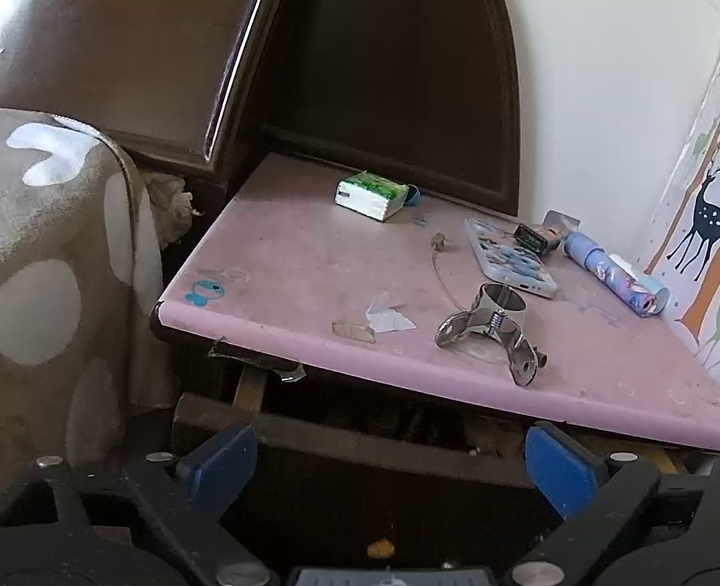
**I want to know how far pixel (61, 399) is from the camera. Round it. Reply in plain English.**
Pixel (61, 399) is at a depth of 24 cm.

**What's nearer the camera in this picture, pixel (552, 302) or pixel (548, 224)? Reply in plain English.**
The nearer to the camera, of pixel (552, 302) and pixel (548, 224), is pixel (552, 302).

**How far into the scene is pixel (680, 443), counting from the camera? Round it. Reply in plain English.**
The photo places pixel (680, 443) at a depth of 31 cm.

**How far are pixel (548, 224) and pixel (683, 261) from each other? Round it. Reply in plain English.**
The real-world distance between pixel (548, 224) and pixel (683, 261) is approximately 21 cm.

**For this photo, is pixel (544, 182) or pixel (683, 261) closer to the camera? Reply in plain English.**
Of pixel (683, 261) and pixel (544, 182), the one nearer the lens is pixel (683, 261).

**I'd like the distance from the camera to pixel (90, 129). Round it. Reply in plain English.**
From the lens, pixel (90, 129) is about 36 cm away.

